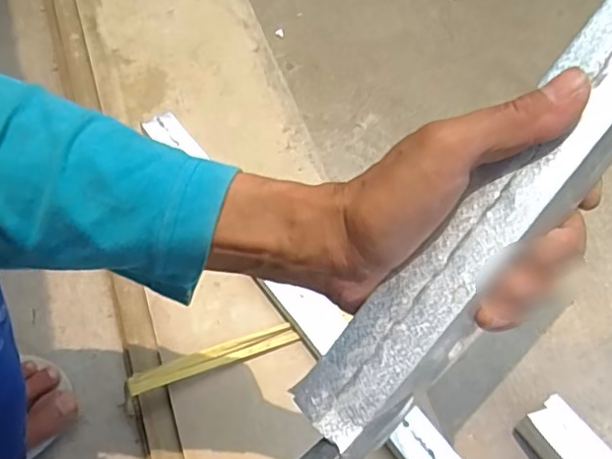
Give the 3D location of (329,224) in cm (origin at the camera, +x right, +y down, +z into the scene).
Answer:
(1.0, -0.2, 22.9)

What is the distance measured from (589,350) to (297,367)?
266 millimetres

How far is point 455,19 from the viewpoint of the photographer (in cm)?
72.3

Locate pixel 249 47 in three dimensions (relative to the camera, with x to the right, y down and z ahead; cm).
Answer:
(-6.5, -20.9, 64.2)

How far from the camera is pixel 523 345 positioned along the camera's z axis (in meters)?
0.504

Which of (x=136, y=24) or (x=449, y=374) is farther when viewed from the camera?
(x=136, y=24)

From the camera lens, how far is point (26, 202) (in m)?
0.245

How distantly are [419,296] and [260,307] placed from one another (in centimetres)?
28.4

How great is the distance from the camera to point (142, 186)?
24.1 centimetres

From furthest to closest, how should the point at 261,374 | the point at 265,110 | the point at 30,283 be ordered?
1. the point at 265,110
2. the point at 30,283
3. the point at 261,374

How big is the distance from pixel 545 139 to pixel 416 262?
0.069 m

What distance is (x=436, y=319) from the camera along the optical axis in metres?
0.219

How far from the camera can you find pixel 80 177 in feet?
0.792

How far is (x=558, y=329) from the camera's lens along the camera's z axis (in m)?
0.511

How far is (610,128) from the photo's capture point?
0.703 ft

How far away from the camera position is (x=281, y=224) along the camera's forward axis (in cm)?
23.7

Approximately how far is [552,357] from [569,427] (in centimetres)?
8.0

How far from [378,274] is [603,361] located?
1.210 feet

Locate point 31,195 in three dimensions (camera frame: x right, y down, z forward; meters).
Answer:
(-0.120, -0.015, 0.244)

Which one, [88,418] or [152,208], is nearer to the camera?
[152,208]

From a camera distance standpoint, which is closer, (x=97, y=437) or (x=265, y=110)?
(x=97, y=437)

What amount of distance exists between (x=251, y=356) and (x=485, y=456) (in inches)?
8.30

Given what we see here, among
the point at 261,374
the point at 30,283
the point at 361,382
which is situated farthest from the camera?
the point at 30,283
